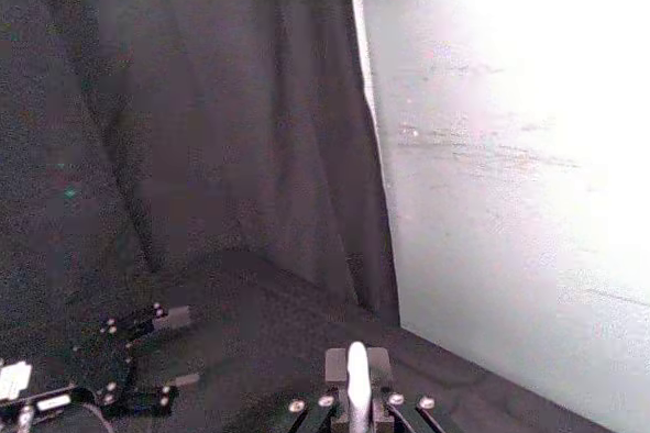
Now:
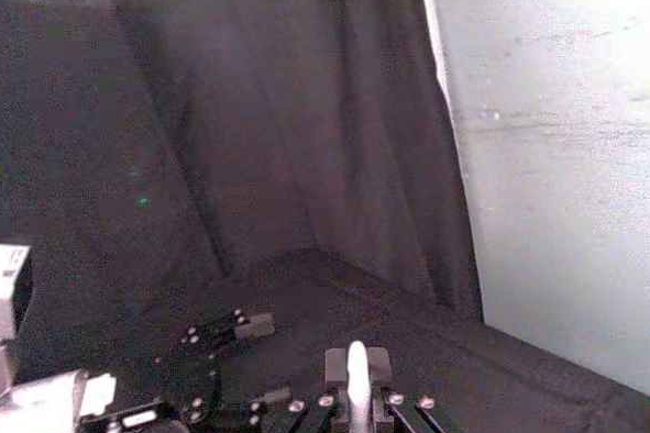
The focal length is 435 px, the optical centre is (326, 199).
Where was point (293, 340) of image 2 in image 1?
[211, 332]
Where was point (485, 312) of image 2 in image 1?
[401, 315]
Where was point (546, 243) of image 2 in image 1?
[453, 251]
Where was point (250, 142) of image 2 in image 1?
[183, 142]
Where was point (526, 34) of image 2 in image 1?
[441, 62]
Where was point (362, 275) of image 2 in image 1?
[284, 274]
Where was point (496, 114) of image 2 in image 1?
[415, 132]
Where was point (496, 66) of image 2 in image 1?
[416, 88]
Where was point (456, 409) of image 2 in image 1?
hidden
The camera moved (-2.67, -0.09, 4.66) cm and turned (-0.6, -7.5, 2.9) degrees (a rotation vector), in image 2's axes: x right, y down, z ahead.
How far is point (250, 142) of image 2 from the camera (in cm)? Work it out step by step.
Same point in image 1: (183, 142)
Lens distortion: small
With the camera's turn undone = (183, 142) rotated by (0.6, 7.5, -2.9) degrees = (241, 145)
Parallax in x = 241 - 250 = -9 px, too small to triangulate
Depth ~ 79.1 cm
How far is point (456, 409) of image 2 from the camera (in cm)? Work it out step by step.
Same point in image 1: hidden, so can't triangulate
Depth ~ 39.6 cm
